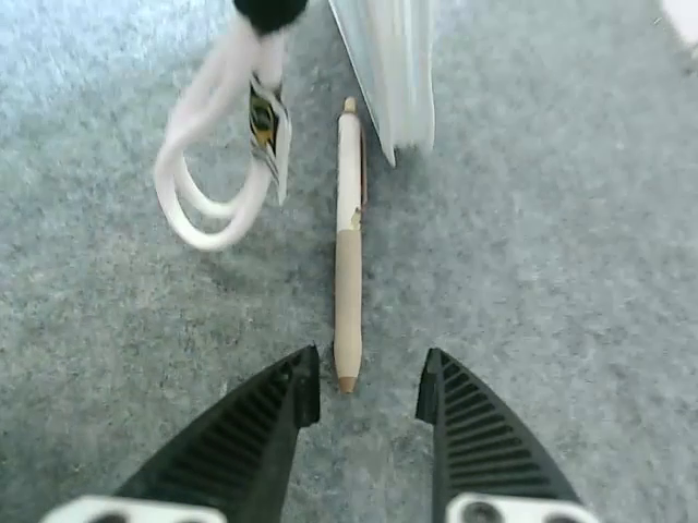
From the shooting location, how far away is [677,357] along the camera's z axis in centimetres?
25.8

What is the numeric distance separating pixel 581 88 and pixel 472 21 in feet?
0.279

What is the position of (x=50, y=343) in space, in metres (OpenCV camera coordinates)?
(-0.105, 0.028, 0.167)

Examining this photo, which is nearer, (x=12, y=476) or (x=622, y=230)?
(x=12, y=476)

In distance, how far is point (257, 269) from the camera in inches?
7.86

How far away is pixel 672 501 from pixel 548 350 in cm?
8.7

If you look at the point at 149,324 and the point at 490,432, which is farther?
the point at 149,324

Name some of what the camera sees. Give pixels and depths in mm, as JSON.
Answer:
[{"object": "beige pen", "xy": [347, 251], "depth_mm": 205}]

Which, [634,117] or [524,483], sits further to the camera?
[634,117]

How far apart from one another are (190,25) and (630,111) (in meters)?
0.281

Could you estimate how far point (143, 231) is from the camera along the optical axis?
0.191m

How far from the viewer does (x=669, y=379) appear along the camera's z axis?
0.818 feet

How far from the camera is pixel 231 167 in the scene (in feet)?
0.702

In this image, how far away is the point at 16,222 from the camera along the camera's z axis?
17.7cm

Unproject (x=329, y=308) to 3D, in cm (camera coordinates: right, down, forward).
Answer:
(-1.2, 1.9, 20.3)

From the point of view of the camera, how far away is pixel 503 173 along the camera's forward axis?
0.889 feet

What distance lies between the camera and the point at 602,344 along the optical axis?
245 millimetres

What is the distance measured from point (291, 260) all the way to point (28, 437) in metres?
0.107
